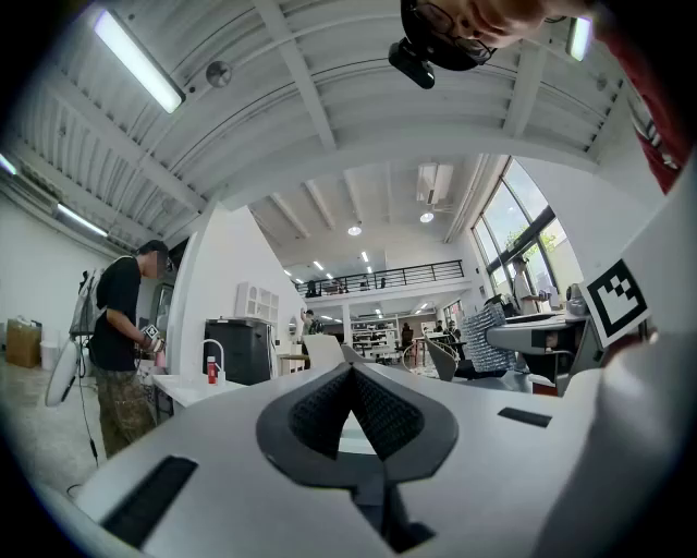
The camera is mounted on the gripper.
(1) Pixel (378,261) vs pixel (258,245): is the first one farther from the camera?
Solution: yes
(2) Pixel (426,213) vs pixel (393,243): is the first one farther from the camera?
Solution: no
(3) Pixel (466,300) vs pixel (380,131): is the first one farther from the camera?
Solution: yes
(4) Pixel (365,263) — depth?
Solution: 6.37 metres
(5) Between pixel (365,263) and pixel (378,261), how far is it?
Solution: 0.52 metres
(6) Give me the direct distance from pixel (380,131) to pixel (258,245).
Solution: 3.11 metres
